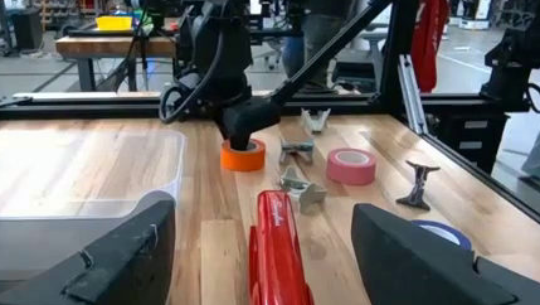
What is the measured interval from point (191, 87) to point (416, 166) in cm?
28.6

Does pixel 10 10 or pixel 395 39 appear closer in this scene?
pixel 395 39

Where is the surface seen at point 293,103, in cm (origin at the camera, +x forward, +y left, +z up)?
(79.7, -4.4, 9.3)

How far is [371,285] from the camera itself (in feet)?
0.32

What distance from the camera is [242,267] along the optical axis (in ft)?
1.15

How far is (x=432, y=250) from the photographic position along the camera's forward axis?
0.08 metres

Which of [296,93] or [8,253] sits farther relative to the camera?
[296,93]

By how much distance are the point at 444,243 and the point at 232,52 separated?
1.284ft

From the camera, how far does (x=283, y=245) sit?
0.964 feet

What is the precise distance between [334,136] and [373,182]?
0.16 meters

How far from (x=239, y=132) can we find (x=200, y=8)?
0.494ft

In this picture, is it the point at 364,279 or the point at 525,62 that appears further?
the point at 525,62

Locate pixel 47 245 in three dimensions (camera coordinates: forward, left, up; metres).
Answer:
(0.328, 0.190, -0.079)

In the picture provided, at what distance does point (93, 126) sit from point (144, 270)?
67.4 centimetres

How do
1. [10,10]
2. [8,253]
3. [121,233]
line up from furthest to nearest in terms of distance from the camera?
1. [10,10]
2. [8,253]
3. [121,233]

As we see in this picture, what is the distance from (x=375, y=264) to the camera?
0.10 metres

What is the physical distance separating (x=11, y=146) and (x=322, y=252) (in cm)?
49.9

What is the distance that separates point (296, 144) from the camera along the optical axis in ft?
2.00

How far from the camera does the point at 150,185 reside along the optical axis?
0.49 metres

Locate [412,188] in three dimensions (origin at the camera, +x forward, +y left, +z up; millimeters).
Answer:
(502, -168, -43)

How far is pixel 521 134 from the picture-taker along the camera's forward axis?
2.83 metres

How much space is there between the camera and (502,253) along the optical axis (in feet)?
1.34

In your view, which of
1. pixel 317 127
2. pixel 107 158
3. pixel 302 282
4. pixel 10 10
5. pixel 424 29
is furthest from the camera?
pixel 10 10
